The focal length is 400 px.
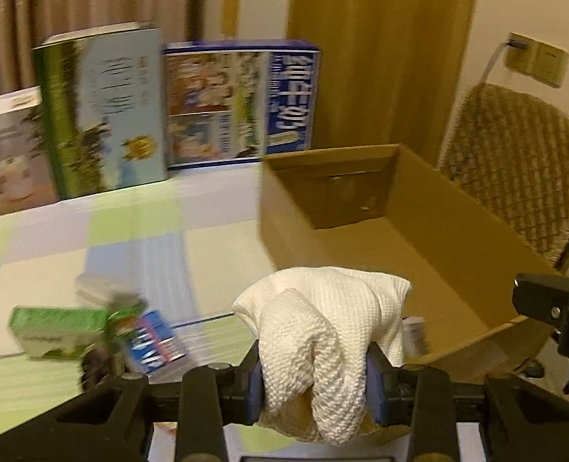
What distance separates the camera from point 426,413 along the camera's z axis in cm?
7.5

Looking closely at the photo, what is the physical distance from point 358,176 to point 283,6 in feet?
1.40

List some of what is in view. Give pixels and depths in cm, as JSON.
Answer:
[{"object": "green carton", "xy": [56, 331], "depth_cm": 34.2}, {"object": "blue-white pack", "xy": [157, 341], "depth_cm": 37.2}, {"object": "open cardboard box", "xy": [441, 256], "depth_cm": 50.9}, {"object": "bunched white cloth", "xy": [328, 325], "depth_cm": 13.5}]

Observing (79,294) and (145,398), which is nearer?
(145,398)

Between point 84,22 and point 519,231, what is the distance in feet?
4.99

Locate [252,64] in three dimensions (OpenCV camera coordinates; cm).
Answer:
(-5.9, -28.8, 65.0)

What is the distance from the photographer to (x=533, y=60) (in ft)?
2.36

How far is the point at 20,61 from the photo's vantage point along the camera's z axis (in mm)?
1125

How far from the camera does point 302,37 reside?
2.439 ft

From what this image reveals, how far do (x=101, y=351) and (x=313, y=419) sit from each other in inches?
11.32

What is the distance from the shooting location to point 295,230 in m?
0.40

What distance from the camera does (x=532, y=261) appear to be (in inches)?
14.08

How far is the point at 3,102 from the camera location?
0.51 meters

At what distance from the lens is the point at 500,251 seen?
15.76 inches

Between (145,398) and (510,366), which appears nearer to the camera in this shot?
(145,398)

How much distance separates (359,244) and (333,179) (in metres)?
0.10

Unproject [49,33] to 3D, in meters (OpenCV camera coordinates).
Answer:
(-0.861, -0.720, 1.133)

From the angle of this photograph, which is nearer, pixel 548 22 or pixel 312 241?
pixel 312 241
